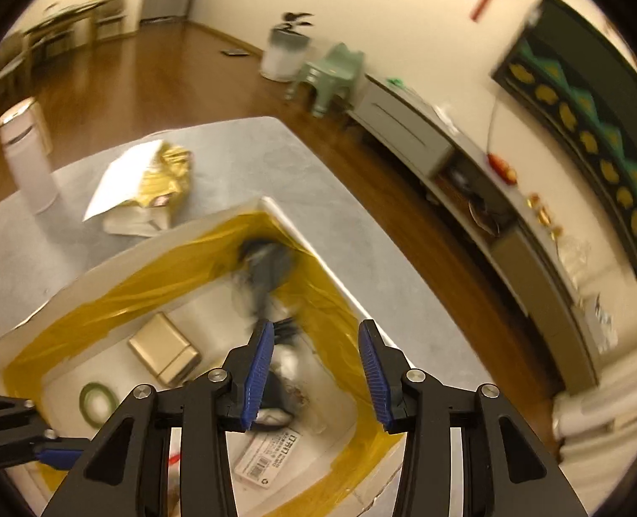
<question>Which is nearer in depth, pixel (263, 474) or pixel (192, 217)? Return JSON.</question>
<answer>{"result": "pixel (263, 474)"}</answer>
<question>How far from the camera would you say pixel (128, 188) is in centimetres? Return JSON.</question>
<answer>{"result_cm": 22.3}</answer>
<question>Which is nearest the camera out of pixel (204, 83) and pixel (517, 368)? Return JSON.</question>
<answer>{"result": "pixel (517, 368)"}</answer>
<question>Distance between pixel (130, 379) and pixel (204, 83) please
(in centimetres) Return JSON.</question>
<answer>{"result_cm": 197.6}</answer>
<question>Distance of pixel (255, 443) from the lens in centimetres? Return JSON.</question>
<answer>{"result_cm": 18.5}</answer>
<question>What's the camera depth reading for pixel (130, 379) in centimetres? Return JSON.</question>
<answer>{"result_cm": 18.1}</answer>
